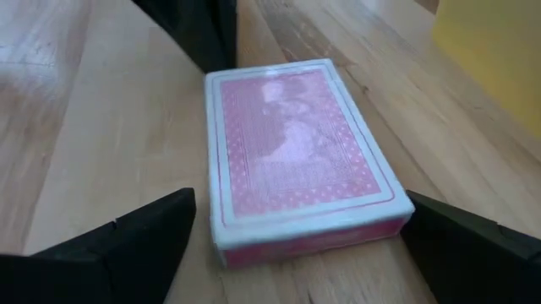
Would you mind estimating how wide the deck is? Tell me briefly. Around 6.3 cm, I'd say.
